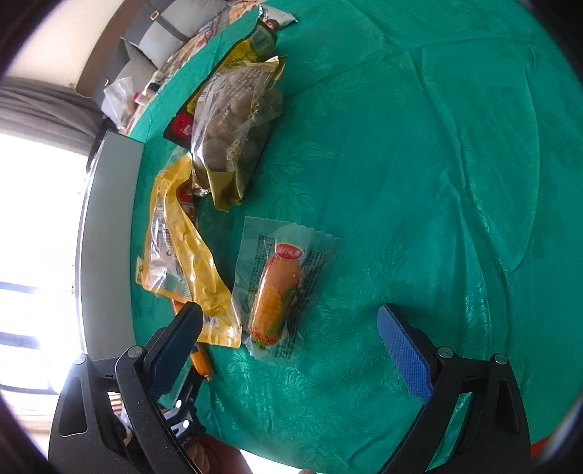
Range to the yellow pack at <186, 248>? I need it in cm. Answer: 15.1
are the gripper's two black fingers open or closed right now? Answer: open
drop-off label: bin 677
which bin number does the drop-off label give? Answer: the label says bin 677.
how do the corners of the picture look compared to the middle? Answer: darker, with vignetting
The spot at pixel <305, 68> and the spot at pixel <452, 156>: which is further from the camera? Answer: spot at pixel <305, 68>
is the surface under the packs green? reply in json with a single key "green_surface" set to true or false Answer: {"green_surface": true}
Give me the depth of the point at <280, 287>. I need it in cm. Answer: 11.7
